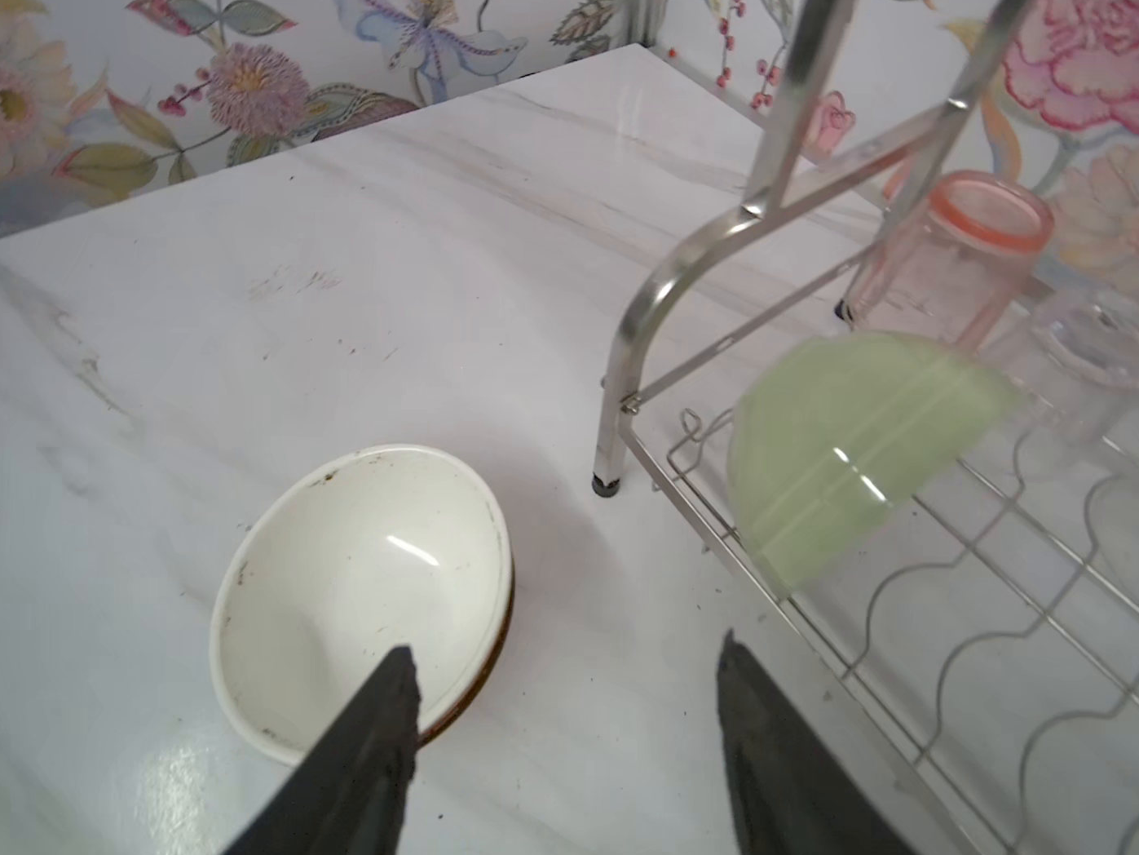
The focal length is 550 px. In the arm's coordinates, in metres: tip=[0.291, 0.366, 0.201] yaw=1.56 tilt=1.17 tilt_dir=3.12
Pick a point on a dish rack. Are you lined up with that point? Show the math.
Dish rack: pixel (1086, 750)
Where the gripper would land if lowered vertically: (547, 783)
Offset right in the picture ≈ 0.245 m
Offset up in the picture ≈ 0.010 m
Picture right, in the arm's axes = (cos(yaw), sin(yaw)) = (cos(1.56), sin(1.56)) = (0.011, 1.000)
Picture up, in the arm's axes = (-sin(yaw), cos(yaw)) = (-1.000, 0.011)
Move = offset right × picture right + offset up × picture up = 0.245 × (0.011, 1.000) + 0.010 × (-1.000, 0.011) = (-0.007, 0.245) m
Goal = tip + move = (0.291, 0.366) + (-0.007, 0.245) = (0.284, 0.611) m
Distance to move = √((-0.007)² + 0.245²) = 0.245 m
Lined up (within 0.02 m)? 0.245 ≥ 0.02, so no
